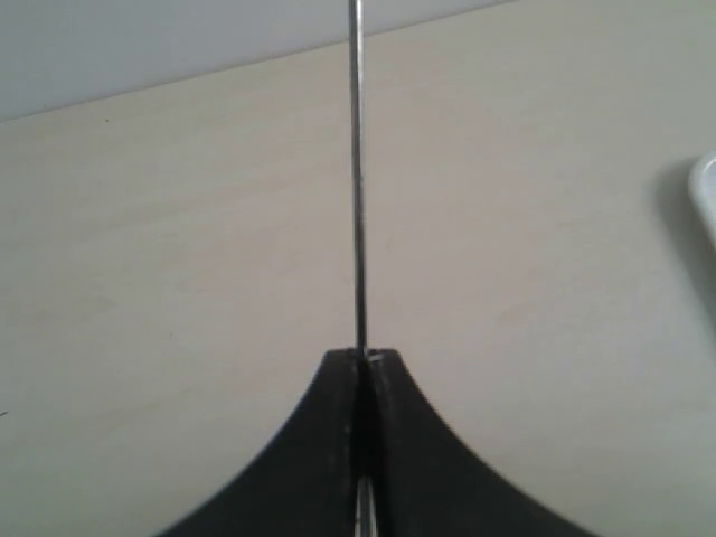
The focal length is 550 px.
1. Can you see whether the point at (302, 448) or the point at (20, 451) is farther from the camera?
The point at (20, 451)
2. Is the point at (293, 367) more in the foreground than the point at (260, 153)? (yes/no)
Yes
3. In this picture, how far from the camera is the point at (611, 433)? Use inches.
About 9.9 inches
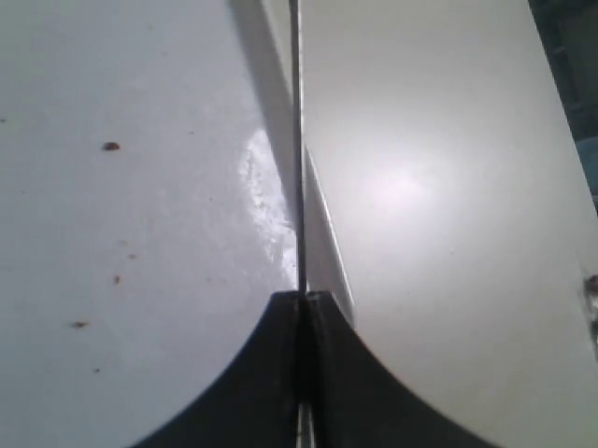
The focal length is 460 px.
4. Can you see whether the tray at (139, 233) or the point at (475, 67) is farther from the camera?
The point at (475, 67)
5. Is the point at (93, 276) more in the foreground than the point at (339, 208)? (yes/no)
Yes
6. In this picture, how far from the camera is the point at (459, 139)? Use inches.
About 15.3 inches
